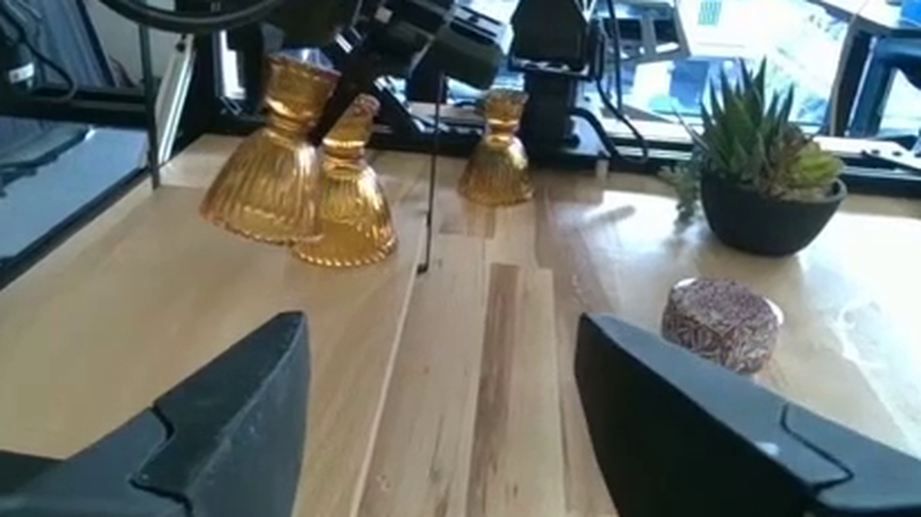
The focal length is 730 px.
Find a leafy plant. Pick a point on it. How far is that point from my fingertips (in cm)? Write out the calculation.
Where the fingertips would meet: at (457, 338), depth ≈ 10.9 cm
Leafy plant: at (755, 147), depth ≈ 53.8 cm
Forward = object depth - fingertip depth = 53.8 - 10.9 = 42.9 cm
Right of the fingertips ≈ 26.4 cm
Down from the fingertips ≈ -6.8 cm
Distance = √(forward² + right² + down²) = √(42.9² + 26.4² + (-6.8)²) = 50.8 cm
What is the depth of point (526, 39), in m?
0.679
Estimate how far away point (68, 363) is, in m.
0.337
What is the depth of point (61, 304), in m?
0.380
